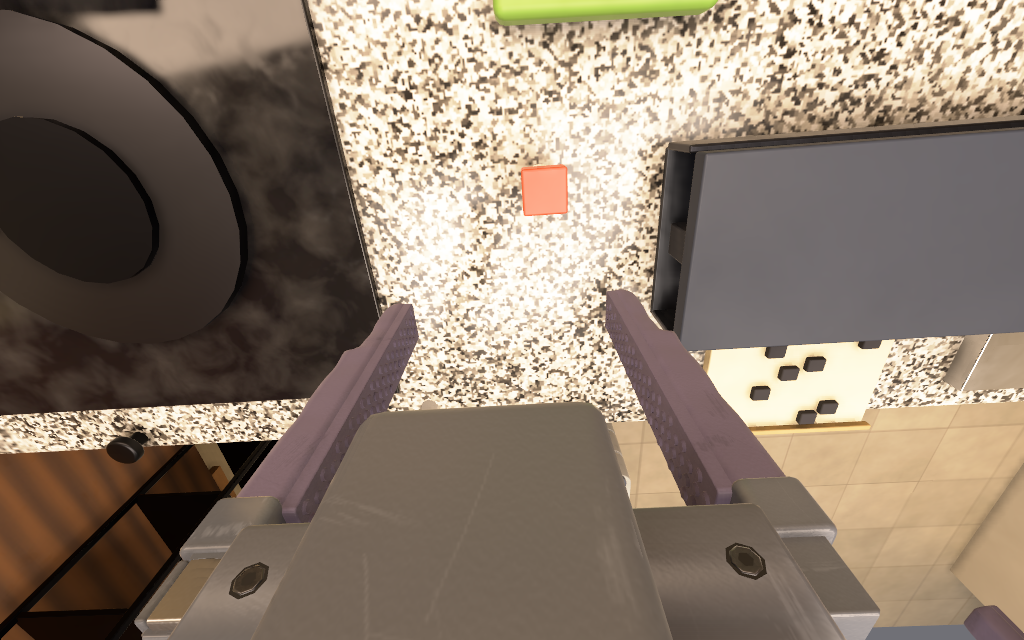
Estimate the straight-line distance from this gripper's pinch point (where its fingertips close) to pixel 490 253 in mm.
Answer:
226

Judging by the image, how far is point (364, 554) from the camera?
0.110ft

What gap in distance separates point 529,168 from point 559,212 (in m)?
0.039

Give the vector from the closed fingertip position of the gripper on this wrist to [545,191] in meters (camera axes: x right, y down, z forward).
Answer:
(0.026, -0.093, 0.125)

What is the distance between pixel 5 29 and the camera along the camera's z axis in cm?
29.0

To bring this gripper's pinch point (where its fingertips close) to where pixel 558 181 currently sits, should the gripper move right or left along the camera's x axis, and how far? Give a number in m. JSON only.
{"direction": "right", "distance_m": 0.035}

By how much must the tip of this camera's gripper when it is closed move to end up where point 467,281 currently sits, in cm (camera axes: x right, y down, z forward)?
(-4.4, -3.7, 22.9)

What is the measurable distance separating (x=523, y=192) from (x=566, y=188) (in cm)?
3.2

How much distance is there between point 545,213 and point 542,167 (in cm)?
3.3

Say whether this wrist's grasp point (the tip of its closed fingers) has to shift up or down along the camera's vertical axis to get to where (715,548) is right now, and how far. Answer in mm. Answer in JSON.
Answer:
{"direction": "down", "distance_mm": 33}

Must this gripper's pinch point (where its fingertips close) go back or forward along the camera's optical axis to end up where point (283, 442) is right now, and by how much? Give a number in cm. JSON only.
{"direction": "back", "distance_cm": 7.5}

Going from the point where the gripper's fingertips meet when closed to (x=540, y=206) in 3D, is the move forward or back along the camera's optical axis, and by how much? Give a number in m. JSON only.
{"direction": "forward", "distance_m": 0.129}

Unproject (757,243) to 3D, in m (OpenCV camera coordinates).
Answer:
(0.186, -0.058, 0.298)

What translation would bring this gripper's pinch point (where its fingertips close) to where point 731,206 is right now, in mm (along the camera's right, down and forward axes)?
(160, -80, 117)

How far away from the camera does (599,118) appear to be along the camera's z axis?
332 millimetres

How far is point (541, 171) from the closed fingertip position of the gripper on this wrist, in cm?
16.0

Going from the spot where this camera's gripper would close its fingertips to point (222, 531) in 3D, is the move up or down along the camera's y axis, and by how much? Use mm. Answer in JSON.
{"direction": "down", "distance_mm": 40}

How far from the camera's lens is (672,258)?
382 millimetres

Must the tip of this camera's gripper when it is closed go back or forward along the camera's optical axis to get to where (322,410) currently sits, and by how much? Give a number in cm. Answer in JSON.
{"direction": "back", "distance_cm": 6.5}

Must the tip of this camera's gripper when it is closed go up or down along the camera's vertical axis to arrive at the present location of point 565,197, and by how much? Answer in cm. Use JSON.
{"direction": "up", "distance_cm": 9.0}
